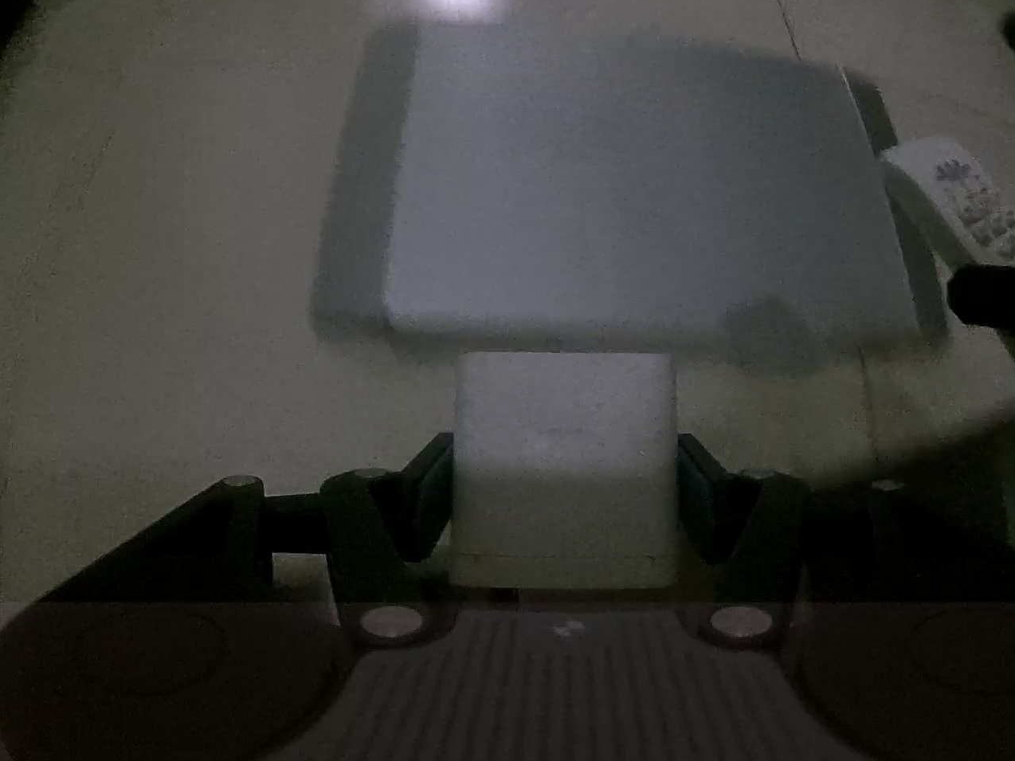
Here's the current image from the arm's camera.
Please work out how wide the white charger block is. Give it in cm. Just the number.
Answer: 5.0
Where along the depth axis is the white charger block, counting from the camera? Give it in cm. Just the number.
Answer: 12.7
